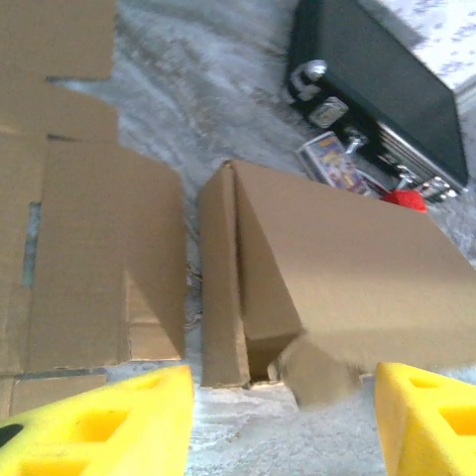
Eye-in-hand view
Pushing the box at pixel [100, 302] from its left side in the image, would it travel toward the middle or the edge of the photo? the middle
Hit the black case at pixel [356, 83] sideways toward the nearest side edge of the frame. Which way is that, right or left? right
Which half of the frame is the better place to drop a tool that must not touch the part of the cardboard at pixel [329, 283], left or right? left
